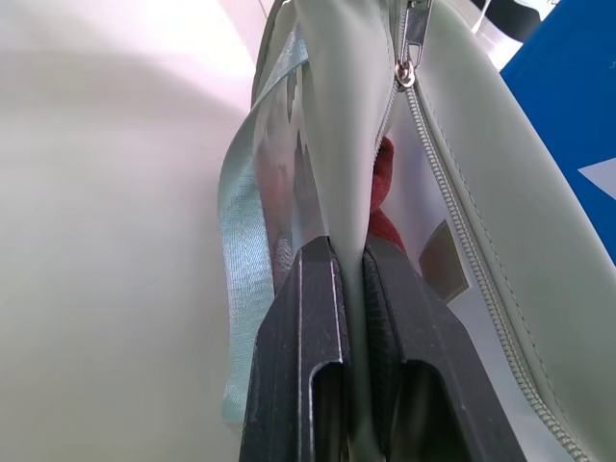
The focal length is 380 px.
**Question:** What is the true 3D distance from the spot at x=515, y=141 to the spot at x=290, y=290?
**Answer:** My estimate is 6.6 centimetres.

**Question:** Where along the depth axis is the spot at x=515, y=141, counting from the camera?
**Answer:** The depth is 9.0 centimetres.

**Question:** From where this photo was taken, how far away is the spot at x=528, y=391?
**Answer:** Its depth is about 7.2 centimetres.

